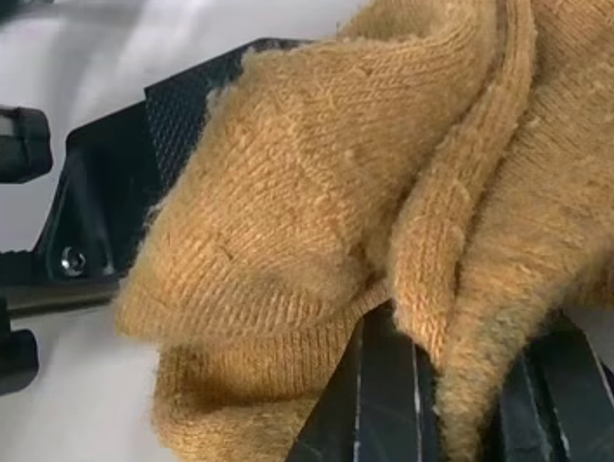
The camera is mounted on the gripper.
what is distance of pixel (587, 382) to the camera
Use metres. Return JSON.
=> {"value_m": 0.063}
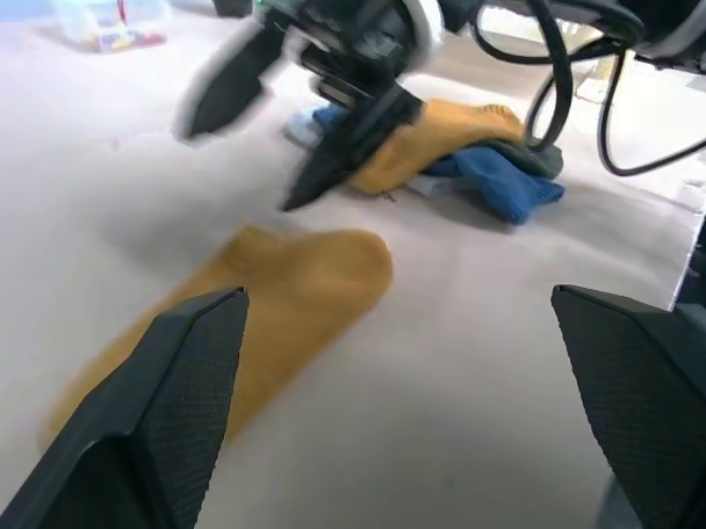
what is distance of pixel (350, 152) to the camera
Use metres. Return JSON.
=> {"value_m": 0.213}
